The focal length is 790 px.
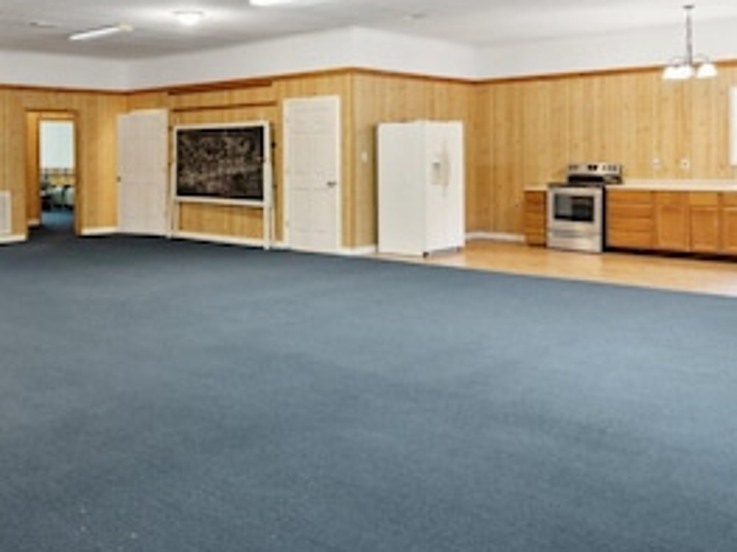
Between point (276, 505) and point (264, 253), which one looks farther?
point (264, 253)

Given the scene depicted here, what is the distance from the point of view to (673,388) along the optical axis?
4699mm

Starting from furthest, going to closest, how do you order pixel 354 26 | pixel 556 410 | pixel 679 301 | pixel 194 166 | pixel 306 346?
pixel 194 166
pixel 354 26
pixel 679 301
pixel 306 346
pixel 556 410

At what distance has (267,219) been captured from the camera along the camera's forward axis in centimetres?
1084

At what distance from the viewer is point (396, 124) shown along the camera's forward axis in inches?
401

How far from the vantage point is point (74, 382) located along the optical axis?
4.47 metres

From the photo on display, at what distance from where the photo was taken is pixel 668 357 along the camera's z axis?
5.35 m

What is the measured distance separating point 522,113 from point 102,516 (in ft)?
32.7

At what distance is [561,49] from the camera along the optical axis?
11.3 m

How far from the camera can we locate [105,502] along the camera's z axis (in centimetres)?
303

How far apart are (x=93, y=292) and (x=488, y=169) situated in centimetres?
685

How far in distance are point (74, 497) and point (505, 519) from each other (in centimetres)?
159

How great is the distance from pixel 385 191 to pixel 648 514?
7.49m

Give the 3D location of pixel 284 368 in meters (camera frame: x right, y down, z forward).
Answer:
(-0.53, 0.53, 4.89)

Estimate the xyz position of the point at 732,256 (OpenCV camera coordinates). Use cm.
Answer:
(419, -31, 998)

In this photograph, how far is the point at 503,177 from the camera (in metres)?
12.1

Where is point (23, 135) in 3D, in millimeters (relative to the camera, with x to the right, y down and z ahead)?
(-5266, -2125, 11397)

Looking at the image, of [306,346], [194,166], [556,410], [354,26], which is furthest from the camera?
[194,166]

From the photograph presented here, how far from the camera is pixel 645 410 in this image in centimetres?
430

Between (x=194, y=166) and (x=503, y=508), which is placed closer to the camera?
(x=503, y=508)

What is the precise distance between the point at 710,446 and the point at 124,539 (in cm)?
254

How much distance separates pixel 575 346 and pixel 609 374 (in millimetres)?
663

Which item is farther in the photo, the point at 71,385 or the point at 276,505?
the point at 71,385
